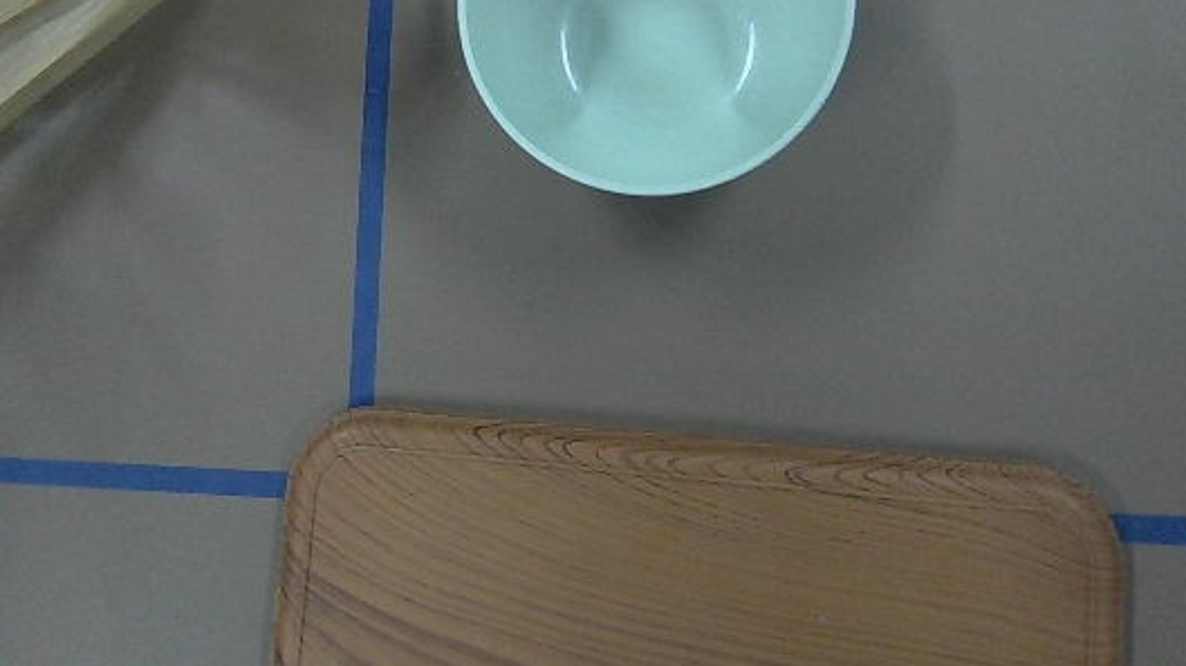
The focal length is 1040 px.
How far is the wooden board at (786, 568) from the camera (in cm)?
37.3
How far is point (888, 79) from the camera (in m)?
0.400
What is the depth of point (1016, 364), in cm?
38.0
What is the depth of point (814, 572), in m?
0.368
